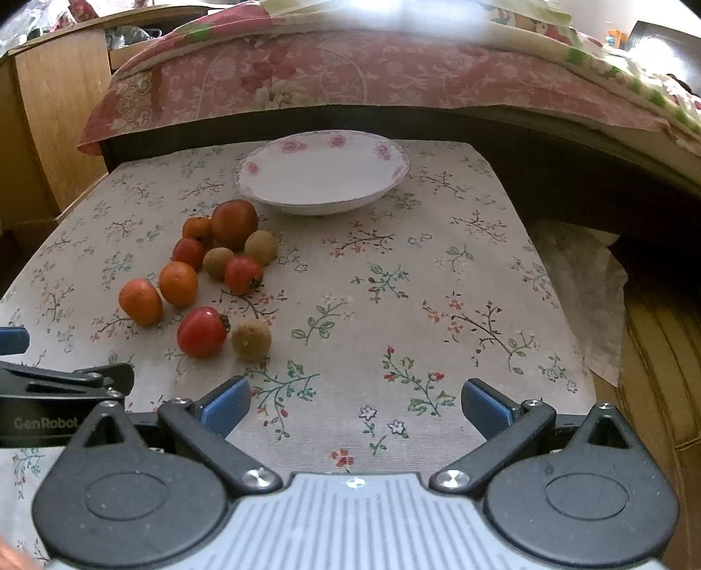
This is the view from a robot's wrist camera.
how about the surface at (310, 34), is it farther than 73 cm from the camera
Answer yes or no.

no

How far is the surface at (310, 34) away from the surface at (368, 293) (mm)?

It's about 386 mm.

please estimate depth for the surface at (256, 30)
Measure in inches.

Estimated at 13.6 in.

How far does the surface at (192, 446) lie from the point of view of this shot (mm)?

61 mm.

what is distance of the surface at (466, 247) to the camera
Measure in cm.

Close to 27.5 cm.

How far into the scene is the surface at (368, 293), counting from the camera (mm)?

That's 242 mm.

